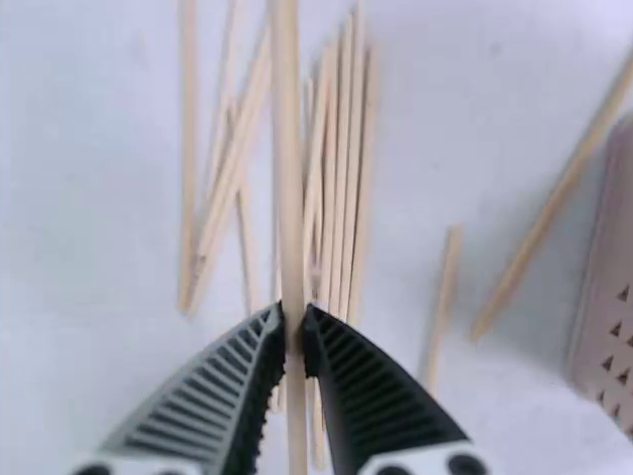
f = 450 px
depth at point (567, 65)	22 cm
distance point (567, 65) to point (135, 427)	24 cm
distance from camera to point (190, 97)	27 cm
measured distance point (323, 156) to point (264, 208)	5 cm
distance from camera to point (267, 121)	26 cm
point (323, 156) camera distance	26 cm
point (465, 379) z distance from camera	25 cm
